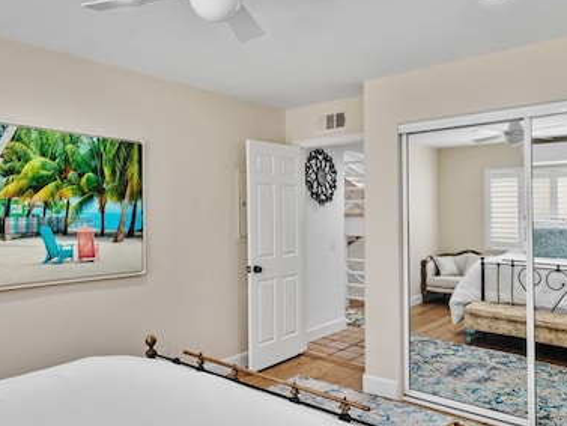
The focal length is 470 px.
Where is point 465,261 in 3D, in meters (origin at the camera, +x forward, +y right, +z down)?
(3.47, 1.28, 0.34)

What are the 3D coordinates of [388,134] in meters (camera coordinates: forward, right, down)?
(3.67, 0.79, -0.60)

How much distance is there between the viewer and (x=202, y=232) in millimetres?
3844

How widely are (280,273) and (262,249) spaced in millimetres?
349

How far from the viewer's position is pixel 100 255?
3.07 m

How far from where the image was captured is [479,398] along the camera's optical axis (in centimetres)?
343

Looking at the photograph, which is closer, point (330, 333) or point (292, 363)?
point (292, 363)

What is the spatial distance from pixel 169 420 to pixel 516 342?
2586 millimetres

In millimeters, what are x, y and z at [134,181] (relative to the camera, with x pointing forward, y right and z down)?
(3280, -1087, -230)

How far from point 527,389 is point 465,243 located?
101 cm

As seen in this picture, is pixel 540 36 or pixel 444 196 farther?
pixel 444 196

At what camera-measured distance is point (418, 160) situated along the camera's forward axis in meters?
3.64

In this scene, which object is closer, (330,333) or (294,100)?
(294,100)

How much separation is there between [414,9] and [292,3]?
2.13 ft

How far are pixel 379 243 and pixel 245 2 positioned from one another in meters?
2.11

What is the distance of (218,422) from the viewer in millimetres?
1640

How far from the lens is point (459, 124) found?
3410 mm

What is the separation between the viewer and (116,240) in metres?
3.17

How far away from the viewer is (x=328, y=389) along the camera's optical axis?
12.4ft

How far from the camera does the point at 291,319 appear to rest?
4474 millimetres

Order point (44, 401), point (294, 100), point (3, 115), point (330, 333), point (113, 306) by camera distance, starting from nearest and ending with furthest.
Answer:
point (44, 401) < point (3, 115) < point (113, 306) < point (294, 100) < point (330, 333)

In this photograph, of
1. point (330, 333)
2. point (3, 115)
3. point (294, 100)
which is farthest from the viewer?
point (330, 333)

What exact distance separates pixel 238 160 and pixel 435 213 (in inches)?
67.6
